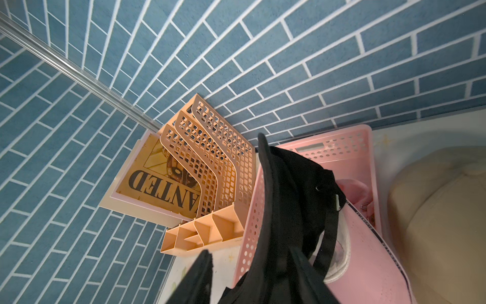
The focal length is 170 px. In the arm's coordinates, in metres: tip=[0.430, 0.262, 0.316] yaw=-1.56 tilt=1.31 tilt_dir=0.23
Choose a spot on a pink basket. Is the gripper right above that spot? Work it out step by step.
Pink basket: at (340, 149)
Spot straight below the gripper: (250, 256)
Error right in the picture ≈ 0.062 m
Error up in the picture ≈ 0.261 m
Picture right, in the arm's axes = (cos(yaw), sin(yaw)) = (cos(-1.56), sin(-1.56)) = (0.011, -1.000)
Picture up, in the arm's axes = (-sin(yaw), cos(yaw)) = (1.000, 0.011)
Move = error right * picture right + error up * picture up = 0.062 * (0.011, -1.000) + 0.261 * (1.000, 0.011) = (0.262, -0.059) m
Goal = tip + move = (0.430, 0.262) + (0.262, -0.059) = (0.692, 0.203) m
Length of the move = sqrt(0.262^2 + (-0.059)^2) = 0.269 m
Lined up (within 0.02 m)? 0.269 >= 0.02, so no
